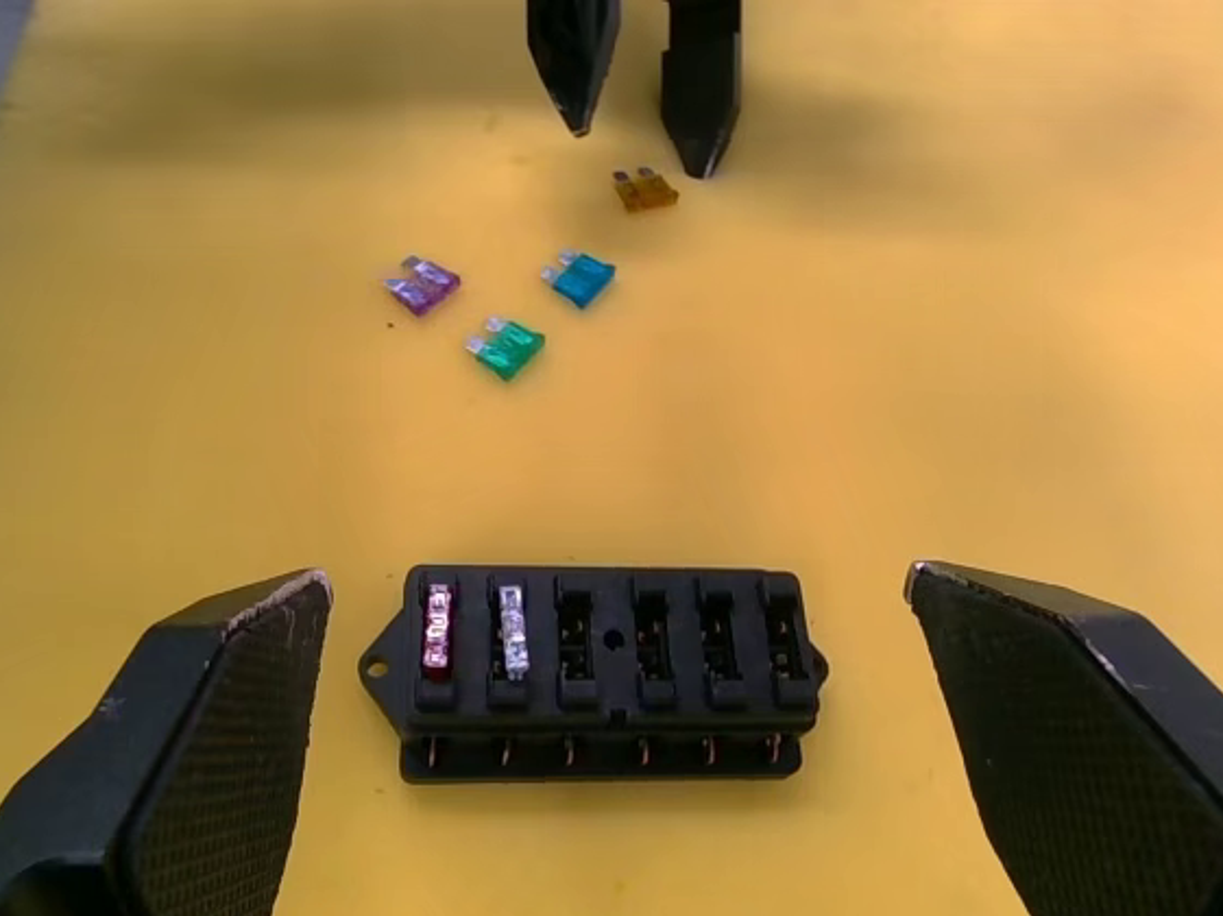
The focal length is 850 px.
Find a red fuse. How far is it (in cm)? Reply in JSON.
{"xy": [437, 659], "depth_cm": 16.6}
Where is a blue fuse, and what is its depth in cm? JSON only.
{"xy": [585, 273], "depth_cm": 25.7}
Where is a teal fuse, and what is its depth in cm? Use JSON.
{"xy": [513, 343], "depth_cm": 24.2}
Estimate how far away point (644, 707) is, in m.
0.173
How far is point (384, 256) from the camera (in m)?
0.254
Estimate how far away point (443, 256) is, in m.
0.257
